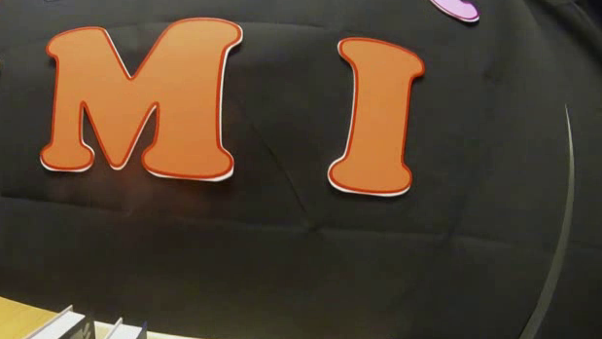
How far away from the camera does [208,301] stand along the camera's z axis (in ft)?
1.720

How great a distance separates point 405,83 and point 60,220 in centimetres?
70.8

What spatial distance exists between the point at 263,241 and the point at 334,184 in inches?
6.39

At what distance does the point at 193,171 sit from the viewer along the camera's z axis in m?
0.475

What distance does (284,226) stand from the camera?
0.518 m

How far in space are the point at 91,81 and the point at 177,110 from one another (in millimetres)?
171

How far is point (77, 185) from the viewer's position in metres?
0.449

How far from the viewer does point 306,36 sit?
19.33 inches

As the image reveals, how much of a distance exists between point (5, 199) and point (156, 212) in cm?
35.7

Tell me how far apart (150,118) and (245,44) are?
209mm

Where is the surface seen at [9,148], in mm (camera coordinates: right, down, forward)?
(-552, -78, 410)

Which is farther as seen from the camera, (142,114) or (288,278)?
(288,278)

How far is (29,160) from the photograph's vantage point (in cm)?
42.3

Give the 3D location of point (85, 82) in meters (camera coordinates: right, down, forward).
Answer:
(-0.350, -0.191, 0.425)

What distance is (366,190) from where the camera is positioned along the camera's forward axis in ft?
1.739

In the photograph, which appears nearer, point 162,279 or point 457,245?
point 162,279

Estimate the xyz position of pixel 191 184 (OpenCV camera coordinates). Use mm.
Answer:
(-177, 26, 481)

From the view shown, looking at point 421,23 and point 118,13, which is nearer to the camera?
point 118,13

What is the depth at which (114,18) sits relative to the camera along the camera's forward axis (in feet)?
1.432

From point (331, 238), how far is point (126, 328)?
37.9 centimetres

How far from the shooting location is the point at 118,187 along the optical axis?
46.3 centimetres
